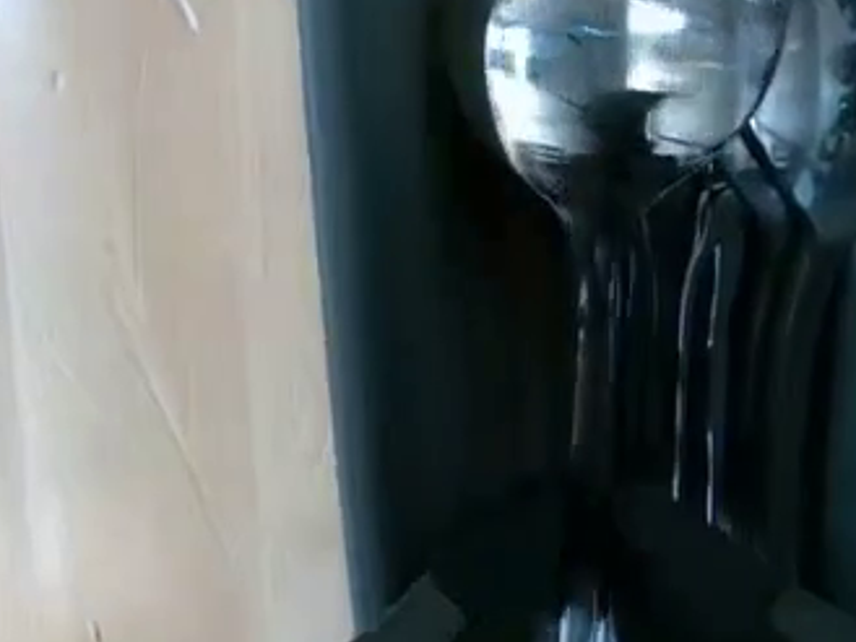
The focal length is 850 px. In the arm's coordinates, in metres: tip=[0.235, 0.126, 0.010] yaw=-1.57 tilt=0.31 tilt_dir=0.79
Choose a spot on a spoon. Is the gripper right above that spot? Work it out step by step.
Spoon: at (599, 193)
Going straight down, the gripper lands at: (603, 474)
Error right in the picture ≈ 0.001 m
Error up in the picture ≈ 0.040 m
Picture right, in the arm's axes = (cos(yaw), sin(yaw)) = (cos(-1.57), sin(-1.57)) = (0.001, -1.000)
Picture up, in the arm's axes = (-sin(yaw), cos(yaw)) = (1.000, 0.001)
Move = error right × picture right + error up × picture up = 0.001 × (0.001, -1.000) + 0.040 × (1.000, 0.001) = (0.040, -0.001) m
Goal = tip + move = (0.235, 0.126) + (0.040, -0.001) = (0.275, 0.125) m
Length of the move = √(0.040² + (-0.001)²) = 0.040 m
Lined up (within 0.02 m)? 0.040 ≥ 0.02, so no
